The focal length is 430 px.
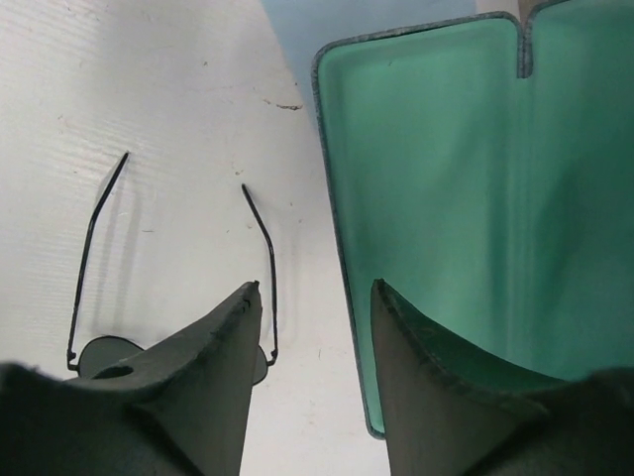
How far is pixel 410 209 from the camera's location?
14.9 centimetres

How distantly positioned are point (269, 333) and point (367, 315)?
0.740ft

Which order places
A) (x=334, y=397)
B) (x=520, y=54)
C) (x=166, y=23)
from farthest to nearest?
(x=334, y=397) → (x=166, y=23) → (x=520, y=54)

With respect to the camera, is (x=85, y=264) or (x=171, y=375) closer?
(x=171, y=375)

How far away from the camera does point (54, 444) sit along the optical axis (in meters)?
0.040

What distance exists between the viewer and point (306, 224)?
0.333m

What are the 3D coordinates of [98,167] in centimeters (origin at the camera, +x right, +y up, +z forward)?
(-13.5, 4.4, 26.3)

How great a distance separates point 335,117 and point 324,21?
0.545ft

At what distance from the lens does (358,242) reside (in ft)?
0.498

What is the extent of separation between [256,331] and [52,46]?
199 millimetres

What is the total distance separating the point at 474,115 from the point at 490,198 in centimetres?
2.9

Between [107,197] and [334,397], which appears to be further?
[334,397]

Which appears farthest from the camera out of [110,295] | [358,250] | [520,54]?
[110,295]

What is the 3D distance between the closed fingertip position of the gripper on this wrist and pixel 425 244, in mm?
44

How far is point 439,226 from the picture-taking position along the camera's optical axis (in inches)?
5.97

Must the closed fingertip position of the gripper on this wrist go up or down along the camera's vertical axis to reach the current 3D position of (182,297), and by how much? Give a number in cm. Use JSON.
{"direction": "down", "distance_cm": 2.7}

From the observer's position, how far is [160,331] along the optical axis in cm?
33.4

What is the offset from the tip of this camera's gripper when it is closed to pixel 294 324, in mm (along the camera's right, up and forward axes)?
(-19, -57, 228)

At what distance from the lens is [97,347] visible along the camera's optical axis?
0.312 meters

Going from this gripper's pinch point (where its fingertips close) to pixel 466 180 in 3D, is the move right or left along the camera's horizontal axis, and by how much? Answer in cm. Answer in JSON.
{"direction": "right", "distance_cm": 5.2}

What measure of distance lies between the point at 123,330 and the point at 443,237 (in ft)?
0.868

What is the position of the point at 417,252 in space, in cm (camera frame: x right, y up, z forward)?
(3.6, -0.5, 15.4)

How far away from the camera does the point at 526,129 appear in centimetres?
13.6

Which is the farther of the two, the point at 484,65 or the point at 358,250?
the point at 358,250

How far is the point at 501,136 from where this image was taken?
0.139 meters

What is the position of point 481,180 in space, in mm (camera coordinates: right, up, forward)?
(56, 19, 146)

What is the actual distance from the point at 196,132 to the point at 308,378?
0.848 ft
